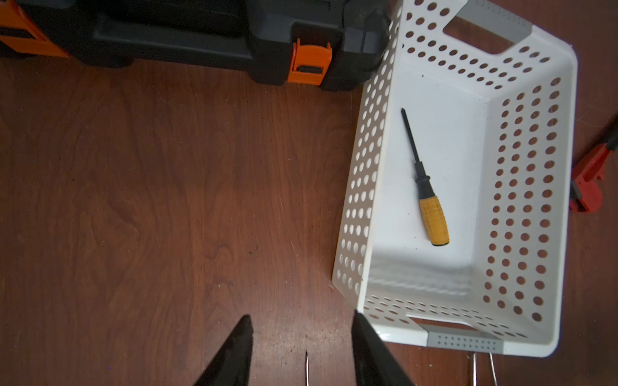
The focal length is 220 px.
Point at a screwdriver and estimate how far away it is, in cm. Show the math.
Location: (434, 221)
Edges: (402, 108), (441, 245)
Size in the image = sqrt((441 - 402)^2 + (245 - 108)^2) = 142 px
Real size: about 16.4 cm
Distance = focal length * real size / size in the image = 220 * 16.4 / 142 = 25.4 cm
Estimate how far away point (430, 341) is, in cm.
17.5
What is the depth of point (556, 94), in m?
0.24
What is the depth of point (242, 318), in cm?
9.0
